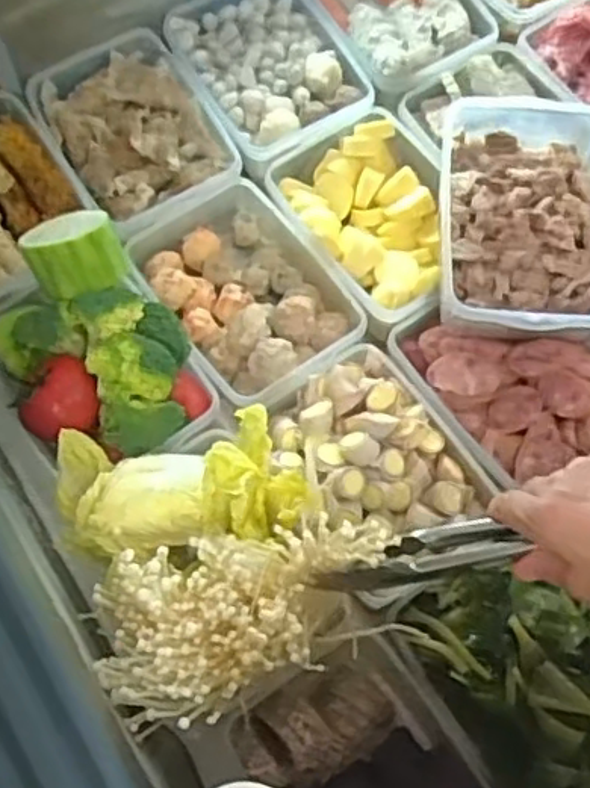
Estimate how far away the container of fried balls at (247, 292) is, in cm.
69.6
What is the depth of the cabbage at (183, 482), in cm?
58.5
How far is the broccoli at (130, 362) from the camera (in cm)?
63.2
